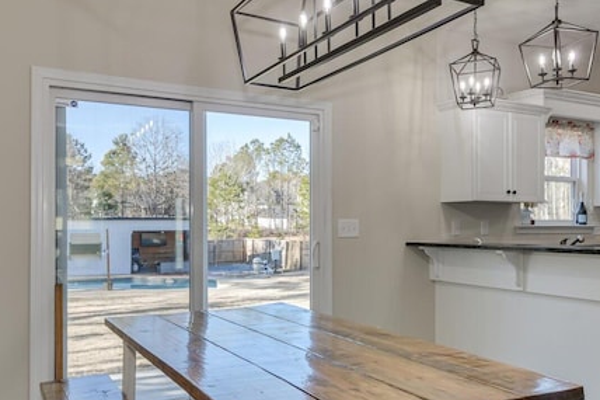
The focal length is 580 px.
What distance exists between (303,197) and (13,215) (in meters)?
1.88

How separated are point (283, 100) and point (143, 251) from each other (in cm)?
141

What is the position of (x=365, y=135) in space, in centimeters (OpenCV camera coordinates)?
(50, -49, 437)

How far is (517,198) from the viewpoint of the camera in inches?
184

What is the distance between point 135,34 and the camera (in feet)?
11.7

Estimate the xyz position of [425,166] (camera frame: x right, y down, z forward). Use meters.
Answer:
(1.01, -0.27, 4.64)

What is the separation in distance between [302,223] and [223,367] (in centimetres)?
241

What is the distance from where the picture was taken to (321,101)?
165 inches

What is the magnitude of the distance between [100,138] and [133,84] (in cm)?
39

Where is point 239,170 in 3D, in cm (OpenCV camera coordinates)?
(-42, -20, 399)

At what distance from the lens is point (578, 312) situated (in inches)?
135

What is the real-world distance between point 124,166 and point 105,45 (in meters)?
0.74

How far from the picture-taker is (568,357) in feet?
11.4

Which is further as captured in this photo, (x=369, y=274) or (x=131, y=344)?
(x=369, y=274)

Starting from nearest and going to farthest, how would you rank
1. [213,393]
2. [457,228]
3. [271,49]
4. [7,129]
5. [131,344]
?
[213,393] < [131,344] < [7,129] < [271,49] < [457,228]

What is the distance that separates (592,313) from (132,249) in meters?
2.80

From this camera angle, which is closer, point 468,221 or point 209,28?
point 209,28

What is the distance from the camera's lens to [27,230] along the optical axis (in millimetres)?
3257

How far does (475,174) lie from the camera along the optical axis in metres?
4.50

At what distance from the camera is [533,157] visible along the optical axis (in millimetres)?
4754

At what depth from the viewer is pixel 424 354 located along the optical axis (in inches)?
75.7

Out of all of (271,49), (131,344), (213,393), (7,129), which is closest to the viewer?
(213,393)

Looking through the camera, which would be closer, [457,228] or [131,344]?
[131,344]
